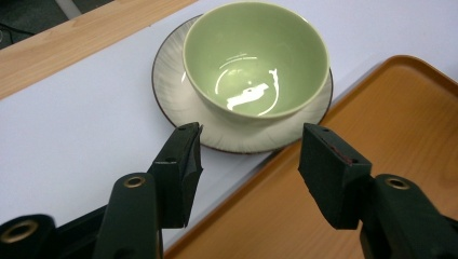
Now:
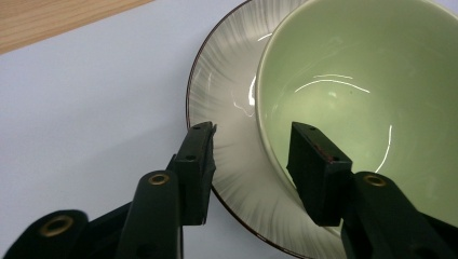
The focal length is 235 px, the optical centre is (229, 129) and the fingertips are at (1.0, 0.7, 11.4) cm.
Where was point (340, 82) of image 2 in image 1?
[241, 59]
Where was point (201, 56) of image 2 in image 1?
[157, 62]
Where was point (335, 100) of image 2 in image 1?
[247, 70]
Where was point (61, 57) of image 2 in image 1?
[64, 82]
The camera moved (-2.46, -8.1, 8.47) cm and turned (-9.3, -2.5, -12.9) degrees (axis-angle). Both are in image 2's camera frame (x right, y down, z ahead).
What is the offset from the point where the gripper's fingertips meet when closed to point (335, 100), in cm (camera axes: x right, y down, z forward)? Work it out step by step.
In image 1: (247, 70)
Lens distortion: small
Without the rotation = (247, 70) rotated by (9.3, 2.5, 12.9) degrees = (277, 34)
Disparity in y = 34 - 100 = -66 px
Pixels from centre = 34 - 129 = -95 px
Depth = (focal length * move down - pixels from centre * move ahead) / disparity = (235 * (-8.1) - (-95) * 8.47) / (-66) = (-1903.5 - (-804.65)) / (-66) = -1098.85 / (-66) = 16.6 cm
Right of the camera = (x - centre x) * depth / focal length = (335 - 229) * 16.6 / 235 = 7.5 cm
Down from the camera = (y - centre y) * depth / focal length = (100 - 129) * 16.6 / 235 = -2.0 cm
Offset = (right, down, depth) - fingertips = (7.5, -2.0, 16.6) - (1.0, 0.7, 11.4) = (6.5, -2.7, 5.2) cm
Between the fingers? no
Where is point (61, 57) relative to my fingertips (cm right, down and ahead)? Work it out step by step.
In image 1: (64, 82)
Lens distortion: small
Without the rotation = (64, 82) rotated by (9.3, 2.5, 12.9) degrees = (89, 6)
Disparity in y = 6 - 57 = -51 px
Pixels from centre = 6 - 129 = -123 px
Depth = (focal length * move down - pixels from centre * move ahead) / disparity = (235 * (-8.1) - (-123) * 8.47) / (-51) = (-1903.5 - (-1041.81)) / (-51) = -861.69 / (-51) = 16.9 cm
Right of the camera = (x - centre x) * depth / focal length = (61 - 229) * 16.9 / 235 = -12.1 cm
Down from the camera = (y - centre y) * depth / focal length = (57 - 129) * 16.9 / 235 = -5.2 cm
Offset = (right, down, depth) - fingertips = (-12.1, -5.2, 16.9) - (1.0, 0.7, 11.4) = (-13.1, -5.9, 5.5) cm
Between the fingers? no
